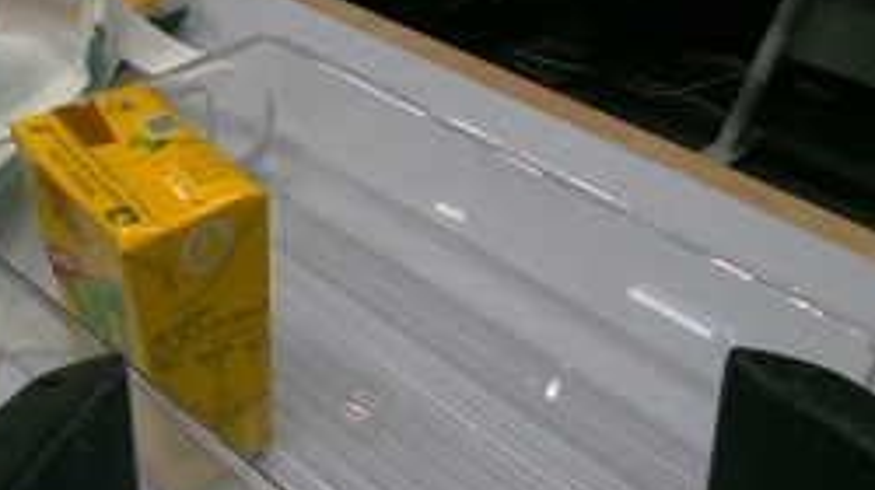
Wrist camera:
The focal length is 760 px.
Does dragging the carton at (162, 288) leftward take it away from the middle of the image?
yes
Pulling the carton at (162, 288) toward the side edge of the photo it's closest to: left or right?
left
